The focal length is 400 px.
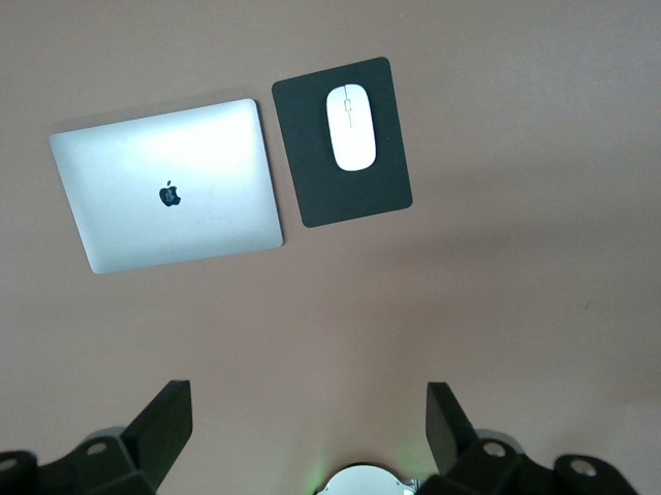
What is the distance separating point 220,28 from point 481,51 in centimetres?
35.0

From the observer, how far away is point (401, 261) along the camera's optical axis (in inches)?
23.90

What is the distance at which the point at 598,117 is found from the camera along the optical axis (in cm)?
54.7

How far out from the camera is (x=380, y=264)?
1.999ft

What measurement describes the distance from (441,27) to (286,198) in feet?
1.018

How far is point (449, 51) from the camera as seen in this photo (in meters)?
0.531

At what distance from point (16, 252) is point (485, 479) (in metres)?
0.749

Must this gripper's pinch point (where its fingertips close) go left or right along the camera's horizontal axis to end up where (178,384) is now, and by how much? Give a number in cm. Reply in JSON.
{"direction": "left", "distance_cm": 4.7}

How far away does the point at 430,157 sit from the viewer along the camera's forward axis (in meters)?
0.567

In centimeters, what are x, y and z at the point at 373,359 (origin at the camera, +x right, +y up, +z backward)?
(6.4, -17.5, -65.1)

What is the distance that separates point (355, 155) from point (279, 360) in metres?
0.349

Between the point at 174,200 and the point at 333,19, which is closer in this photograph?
the point at 333,19

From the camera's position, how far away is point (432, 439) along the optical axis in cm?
13.9

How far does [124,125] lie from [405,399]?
1.987 ft

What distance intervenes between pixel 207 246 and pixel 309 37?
328 millimetres

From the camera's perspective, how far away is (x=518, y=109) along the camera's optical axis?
1.795 ft

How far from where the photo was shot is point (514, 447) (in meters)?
0.107

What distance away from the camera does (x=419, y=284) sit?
615mm

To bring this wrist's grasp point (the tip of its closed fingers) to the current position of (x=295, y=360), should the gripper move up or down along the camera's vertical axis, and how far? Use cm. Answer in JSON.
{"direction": "down", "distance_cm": 11.5}

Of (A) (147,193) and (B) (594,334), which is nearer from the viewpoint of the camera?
(A) (147,193)

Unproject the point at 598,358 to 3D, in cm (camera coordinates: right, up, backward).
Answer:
(42.7, -17.2, -64.0)

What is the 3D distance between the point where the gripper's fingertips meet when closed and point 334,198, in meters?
0.444

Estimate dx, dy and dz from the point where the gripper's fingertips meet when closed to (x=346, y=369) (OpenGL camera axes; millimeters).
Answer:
(31, -131, -493)

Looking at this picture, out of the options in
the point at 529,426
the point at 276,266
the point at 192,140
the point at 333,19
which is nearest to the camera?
the point at 333,19

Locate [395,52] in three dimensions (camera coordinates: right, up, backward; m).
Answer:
(0.082, 0.268, -0.533)

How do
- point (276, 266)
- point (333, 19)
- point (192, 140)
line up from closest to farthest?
point (333, 19) < point (192, 140) < point (276, 266)
